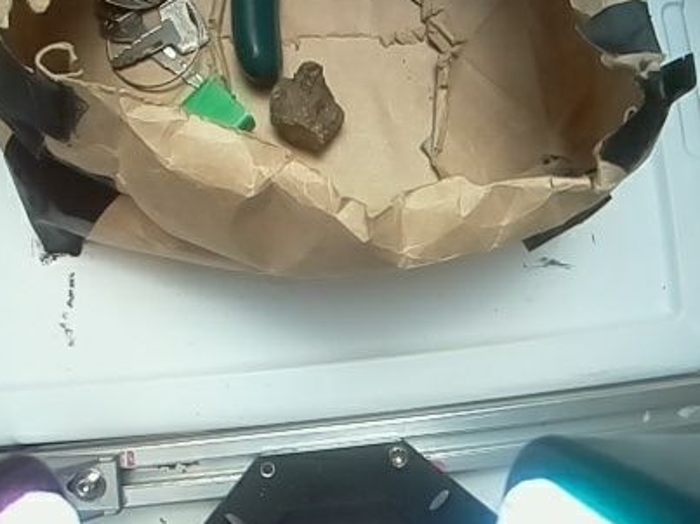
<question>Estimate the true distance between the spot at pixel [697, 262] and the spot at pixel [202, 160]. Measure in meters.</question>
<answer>0.266m</answer>
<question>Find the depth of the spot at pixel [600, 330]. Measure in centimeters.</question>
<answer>30.4cm</answer>
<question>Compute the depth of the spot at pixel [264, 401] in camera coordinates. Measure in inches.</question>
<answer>11.1in</answer>
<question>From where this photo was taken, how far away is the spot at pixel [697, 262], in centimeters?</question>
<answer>31.2cm</answer>
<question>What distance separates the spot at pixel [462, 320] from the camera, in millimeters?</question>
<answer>298mm</answer>
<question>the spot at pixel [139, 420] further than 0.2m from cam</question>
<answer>Yes</answer>
